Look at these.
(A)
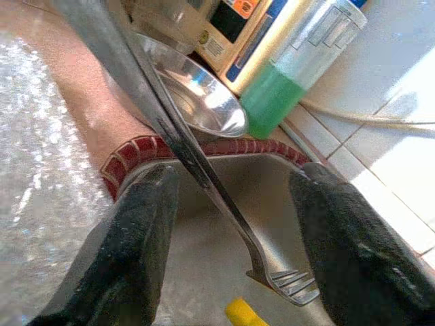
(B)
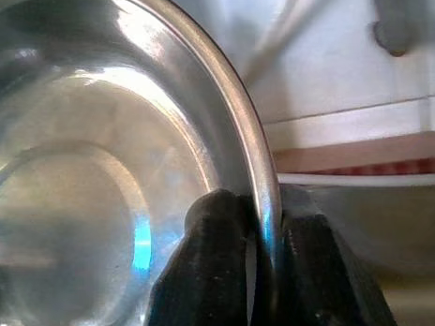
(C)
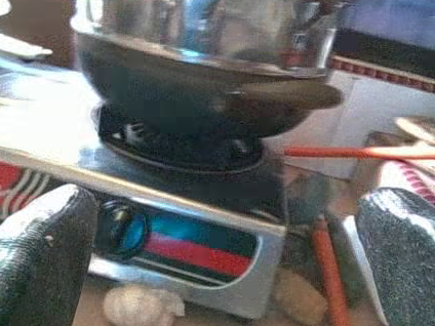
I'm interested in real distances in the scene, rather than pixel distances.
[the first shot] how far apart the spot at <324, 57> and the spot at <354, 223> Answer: ~0.267 m.
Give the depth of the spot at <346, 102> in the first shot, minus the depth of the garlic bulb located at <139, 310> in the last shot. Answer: 0.136 m.
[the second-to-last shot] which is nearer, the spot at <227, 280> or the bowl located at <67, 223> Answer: The spot at <227, 280>.
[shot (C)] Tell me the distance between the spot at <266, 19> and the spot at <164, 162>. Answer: ~0.151 m.
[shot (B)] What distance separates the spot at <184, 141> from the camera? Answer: ~0.119 m.
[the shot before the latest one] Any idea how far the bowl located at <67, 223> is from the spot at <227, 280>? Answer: ~0.091 m.
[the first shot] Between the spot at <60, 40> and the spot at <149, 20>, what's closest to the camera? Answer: The spot at <60, 40>.
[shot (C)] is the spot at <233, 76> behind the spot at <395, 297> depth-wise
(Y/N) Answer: Y.
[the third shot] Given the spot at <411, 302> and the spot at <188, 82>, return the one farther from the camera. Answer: The spot at <188, 82>.
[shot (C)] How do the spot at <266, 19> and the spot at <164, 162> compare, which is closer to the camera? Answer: The spot at <266, 19>.
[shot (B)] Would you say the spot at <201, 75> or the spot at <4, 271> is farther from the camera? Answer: The spot at <4, 271>.
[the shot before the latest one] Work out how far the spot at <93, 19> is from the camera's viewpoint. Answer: ~0.119 m.
